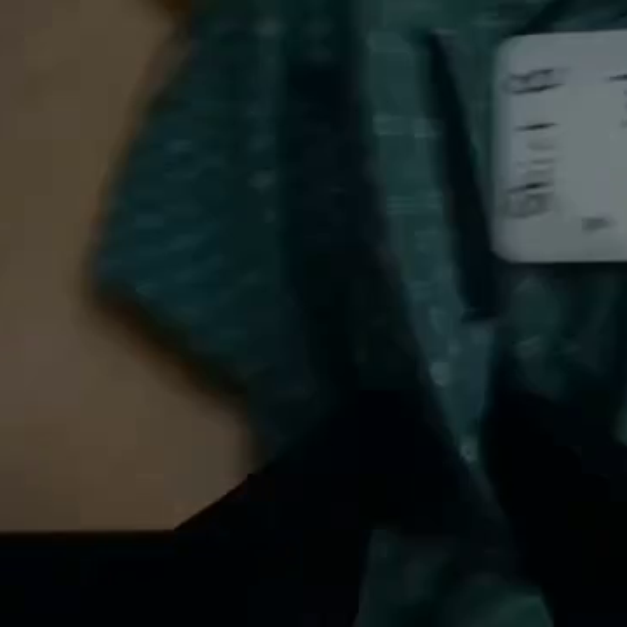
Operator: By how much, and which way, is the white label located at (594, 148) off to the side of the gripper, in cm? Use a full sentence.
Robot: The TCP must translate sideways to align with the white label located at (594, 148), by 2.8 cm to the right.
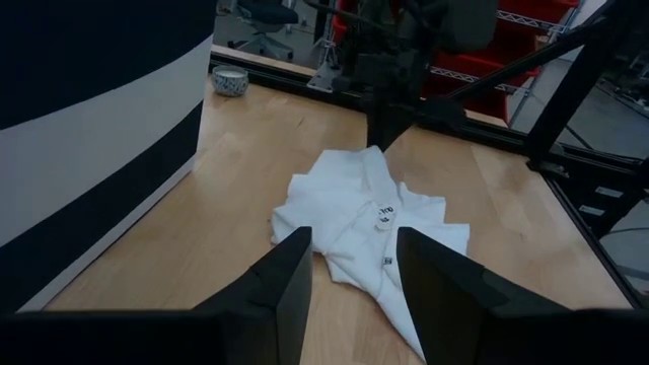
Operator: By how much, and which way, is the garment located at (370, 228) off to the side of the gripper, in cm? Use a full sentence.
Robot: The TCP must translate sideways to align with the garment located at (370, 228), by 3.3 cm to the right.
